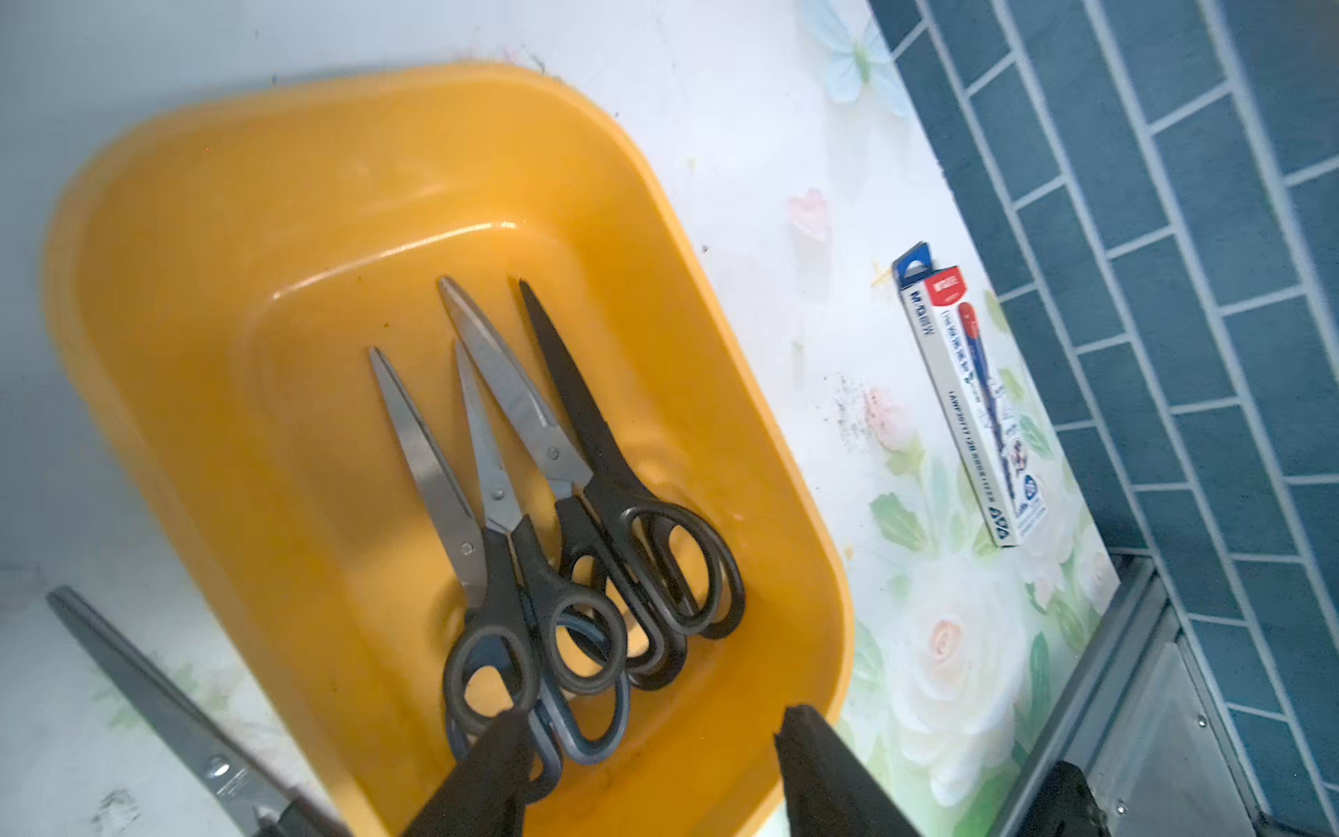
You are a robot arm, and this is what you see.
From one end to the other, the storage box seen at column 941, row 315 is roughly 0.20 meters.
